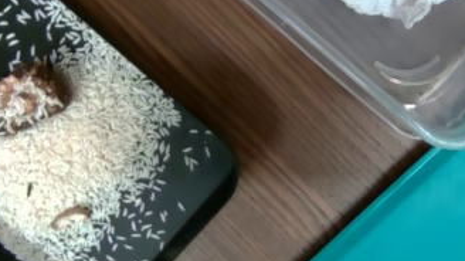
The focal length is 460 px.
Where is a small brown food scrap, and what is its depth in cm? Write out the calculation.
Pixel: (16, 101)
Edge pixels: (8, 76), (31, 125)
Span in pixels = sqrt((31 - 8)^2 + (125 - 76)^2) = 54 px
Real span ≈ 3.2 cm
Depth = focal length * real span / span in pixels = 460 * 3.2 / 54 = 27.3 cm
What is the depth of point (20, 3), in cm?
29.7
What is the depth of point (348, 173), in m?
0.31
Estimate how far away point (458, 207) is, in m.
0.30
